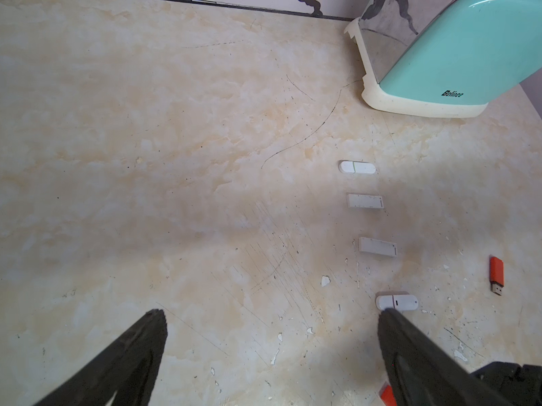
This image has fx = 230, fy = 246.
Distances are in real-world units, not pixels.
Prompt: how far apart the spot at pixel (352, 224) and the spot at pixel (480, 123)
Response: 15.5 in

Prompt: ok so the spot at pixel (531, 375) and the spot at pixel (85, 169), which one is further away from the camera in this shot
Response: The spot at pixel (85, 169)

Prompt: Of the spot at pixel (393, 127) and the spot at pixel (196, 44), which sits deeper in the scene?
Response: The spot at pixel (393, 127)

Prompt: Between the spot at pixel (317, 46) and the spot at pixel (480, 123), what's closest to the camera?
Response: The spot at pixel (317, 46)

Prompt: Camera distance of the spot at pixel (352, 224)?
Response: 12.4 in

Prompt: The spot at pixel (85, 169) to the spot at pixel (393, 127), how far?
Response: 17.7 in

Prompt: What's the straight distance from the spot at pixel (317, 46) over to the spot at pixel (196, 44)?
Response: 8.2 in

